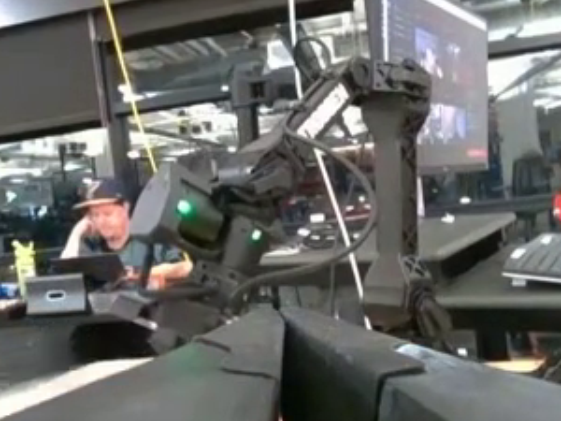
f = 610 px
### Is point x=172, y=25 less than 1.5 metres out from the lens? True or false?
False.

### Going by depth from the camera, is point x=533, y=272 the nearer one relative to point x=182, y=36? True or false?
True.

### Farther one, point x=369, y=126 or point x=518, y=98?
Point x=518, y=98.

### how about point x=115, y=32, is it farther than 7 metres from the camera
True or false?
False.

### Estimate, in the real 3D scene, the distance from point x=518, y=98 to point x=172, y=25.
1.7 metres.

